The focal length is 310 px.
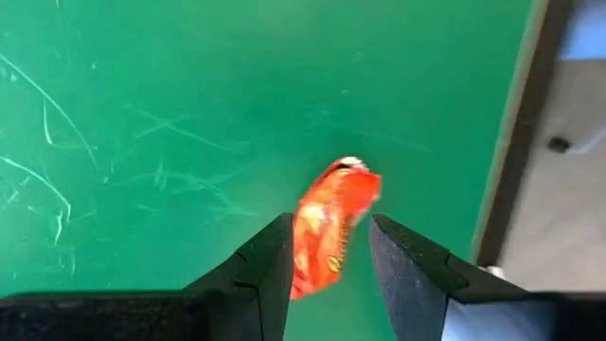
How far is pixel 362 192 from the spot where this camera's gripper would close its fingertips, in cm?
5.7

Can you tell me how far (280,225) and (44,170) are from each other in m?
0.130

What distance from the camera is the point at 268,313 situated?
2.55 inches

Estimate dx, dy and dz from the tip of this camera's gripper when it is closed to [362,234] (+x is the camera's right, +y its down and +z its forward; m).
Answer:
(0.024, 0.018, 0.077)

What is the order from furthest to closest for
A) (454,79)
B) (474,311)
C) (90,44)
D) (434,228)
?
(434,228)
(454,79)
(90,44)
(474,311)

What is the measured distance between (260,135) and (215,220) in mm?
53

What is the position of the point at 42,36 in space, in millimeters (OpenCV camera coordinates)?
(-112, -59, 130)

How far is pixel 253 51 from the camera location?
0.145 meters

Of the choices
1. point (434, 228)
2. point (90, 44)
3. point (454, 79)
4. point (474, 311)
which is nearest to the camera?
point (474, 311)

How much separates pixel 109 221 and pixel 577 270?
316mm

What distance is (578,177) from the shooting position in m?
0.202

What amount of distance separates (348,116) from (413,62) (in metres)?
0.044

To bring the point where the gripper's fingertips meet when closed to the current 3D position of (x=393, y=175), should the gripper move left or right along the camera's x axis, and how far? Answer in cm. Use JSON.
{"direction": "right", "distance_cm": 4.0}

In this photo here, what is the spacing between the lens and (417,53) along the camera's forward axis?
6.24 inches

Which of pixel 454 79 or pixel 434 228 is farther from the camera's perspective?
pixel 434 228

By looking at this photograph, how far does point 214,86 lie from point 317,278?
0.364ft

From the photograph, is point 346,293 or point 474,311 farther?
point 346,293

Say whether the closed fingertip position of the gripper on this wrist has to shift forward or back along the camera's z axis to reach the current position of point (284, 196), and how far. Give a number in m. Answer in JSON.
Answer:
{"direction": "forward", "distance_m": 0.061}

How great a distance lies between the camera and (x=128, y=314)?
0.035 meters

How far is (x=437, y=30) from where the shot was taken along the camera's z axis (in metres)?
0.157

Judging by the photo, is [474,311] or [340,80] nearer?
[474,311]

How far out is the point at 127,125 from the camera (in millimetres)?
145

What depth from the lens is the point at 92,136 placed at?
0.474 feet

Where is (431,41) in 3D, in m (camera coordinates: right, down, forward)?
(0.065, -0.068, 0.158)

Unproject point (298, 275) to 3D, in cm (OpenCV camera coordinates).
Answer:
(-0.4, 5.4, 16.2)

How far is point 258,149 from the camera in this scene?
0.522ft

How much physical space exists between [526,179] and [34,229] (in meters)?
0.282
